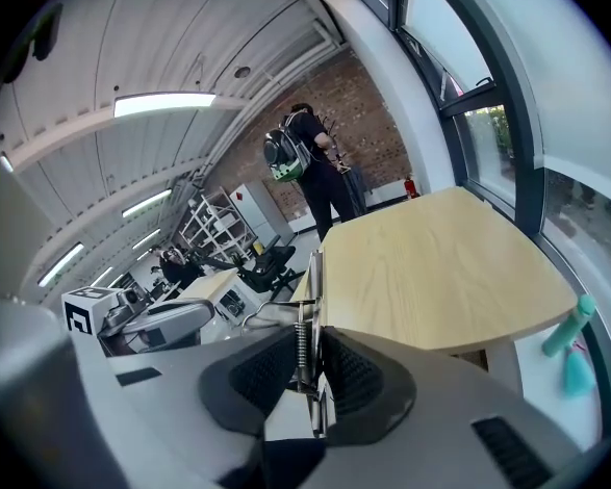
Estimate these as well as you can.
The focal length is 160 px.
Q1. In terms of depth, which comes first from the camera: the spot at (x=265, y=387) or the spot at (x=328, y=266)?
A1. spot at (x=265, y=387)

Q2. What is the distance between the camera and the spot at (x=400, y=233)? Answer in m.
A2. 0.45

Q3. Of the spot at (x=362, y=181) and the spot at (x=283, y=201), which lies nearer to the camera?
A3. spot at (x=362, y=181)

